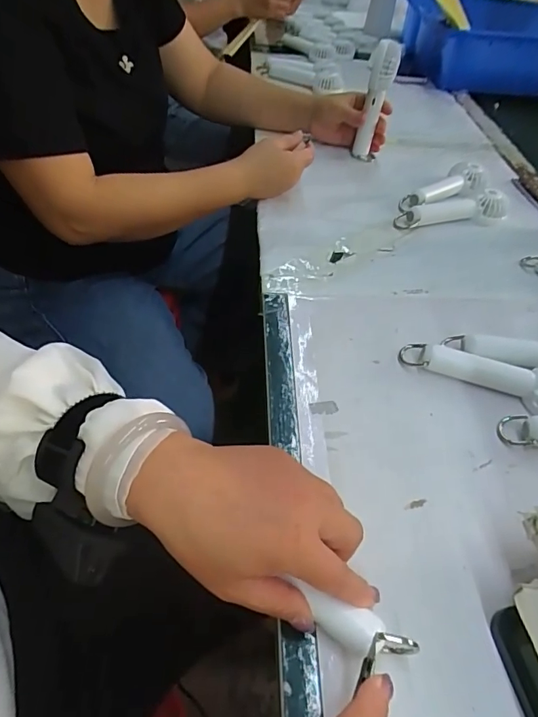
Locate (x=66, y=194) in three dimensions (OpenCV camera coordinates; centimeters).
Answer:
(-20.9, -16.9, 47.8)

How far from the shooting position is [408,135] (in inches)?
30.82

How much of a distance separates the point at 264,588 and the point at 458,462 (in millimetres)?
197

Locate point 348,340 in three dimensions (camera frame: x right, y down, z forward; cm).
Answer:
(7.7, -1.7, 44.9)

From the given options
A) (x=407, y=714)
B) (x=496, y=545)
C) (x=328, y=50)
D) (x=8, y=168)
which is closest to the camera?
(x=407, y=714)

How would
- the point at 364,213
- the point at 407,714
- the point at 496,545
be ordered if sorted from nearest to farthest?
the point at 407,714, the point at 496,545, the point at 364,213

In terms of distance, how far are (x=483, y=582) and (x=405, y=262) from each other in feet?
1.141

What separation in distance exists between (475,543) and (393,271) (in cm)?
30.3

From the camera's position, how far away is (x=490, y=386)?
1.360 ft

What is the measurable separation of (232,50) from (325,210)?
2.456 feet

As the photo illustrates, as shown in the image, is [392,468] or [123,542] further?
[392,468]

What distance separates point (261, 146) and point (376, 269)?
19.8 cm

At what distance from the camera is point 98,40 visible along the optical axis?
0.524 metres

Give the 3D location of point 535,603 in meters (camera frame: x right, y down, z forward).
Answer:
(0.156, 0.144, 0.272)

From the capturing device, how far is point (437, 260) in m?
0.543

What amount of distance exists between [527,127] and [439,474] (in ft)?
3.051

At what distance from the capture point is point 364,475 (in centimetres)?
35.3

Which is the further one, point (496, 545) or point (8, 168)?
point (8, 168)

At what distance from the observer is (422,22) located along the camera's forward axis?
3.279 ft

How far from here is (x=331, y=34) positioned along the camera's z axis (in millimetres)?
1081

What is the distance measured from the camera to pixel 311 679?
0.264 metres

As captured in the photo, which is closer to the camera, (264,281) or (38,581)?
(38,581)

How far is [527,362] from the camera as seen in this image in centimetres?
42.7
